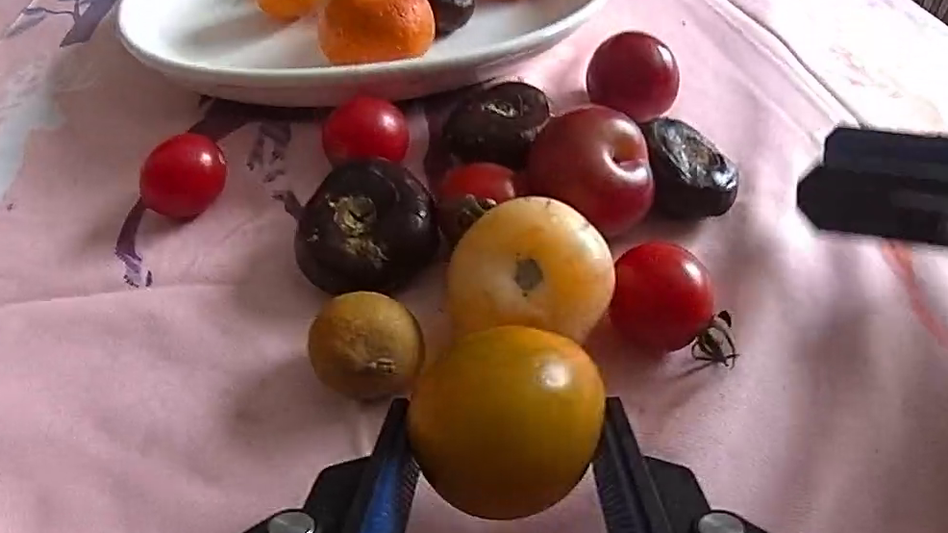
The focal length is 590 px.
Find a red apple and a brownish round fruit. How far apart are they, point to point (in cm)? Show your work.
Red apple: at (592, 169), depth: about 16.8 cm
Brownish round fruit: at (364, 345), depth: about 13.6 cm
Difference across the image: about 7.5 cm
Depth difference = 16.8 - 13.6 = 3.2 cm
Total distance = sqrt(difference across the image^2 + depth difference^2) = sqrt(7.5^2 + 3.2^2) = 8.2 cm
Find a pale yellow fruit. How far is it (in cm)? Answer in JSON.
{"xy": [530, 268], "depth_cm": 13.8}
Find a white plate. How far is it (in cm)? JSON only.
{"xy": [206, 23], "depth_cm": 26.4}
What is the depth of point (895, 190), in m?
0.116
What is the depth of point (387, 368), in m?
0.136
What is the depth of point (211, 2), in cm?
28.0
